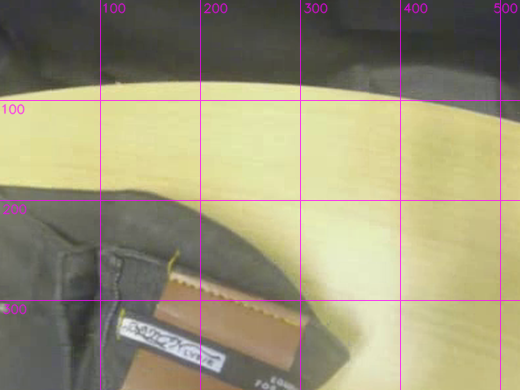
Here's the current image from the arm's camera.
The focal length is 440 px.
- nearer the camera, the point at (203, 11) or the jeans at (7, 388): the jeans at (7, 388)
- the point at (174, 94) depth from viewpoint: 23.8 centimetres
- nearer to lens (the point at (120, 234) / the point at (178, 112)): the point at (120, 234)
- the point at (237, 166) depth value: 21.0 centimetres
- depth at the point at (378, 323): 16.8 centimetres
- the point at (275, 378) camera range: 11.2 centimetres
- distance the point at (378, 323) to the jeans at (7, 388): 20.7 centimetres
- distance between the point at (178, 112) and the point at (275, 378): 17.1 centimetres
